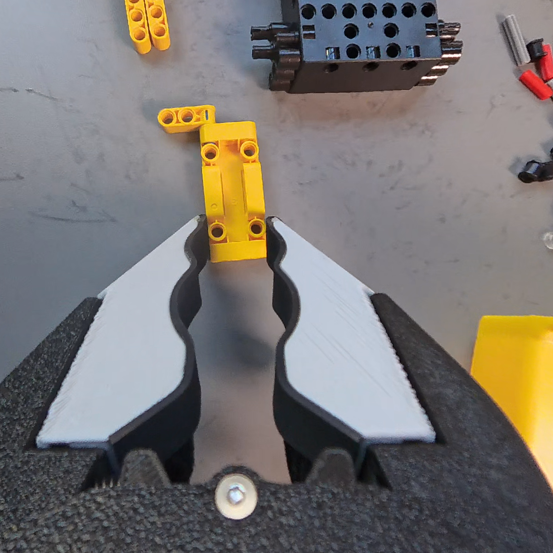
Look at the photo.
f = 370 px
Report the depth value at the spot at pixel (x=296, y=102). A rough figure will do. The depth is 0.16 m.
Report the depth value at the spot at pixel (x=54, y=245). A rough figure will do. The depth is 0.14 m.
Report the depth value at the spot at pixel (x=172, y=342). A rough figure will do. The depth is 0.08 m.
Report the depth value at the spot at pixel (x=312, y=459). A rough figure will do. The depth is 0.08 m.
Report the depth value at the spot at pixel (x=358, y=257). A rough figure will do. The depth is 0.17 m.
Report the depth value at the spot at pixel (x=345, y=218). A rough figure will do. The depth is 0.16 m.
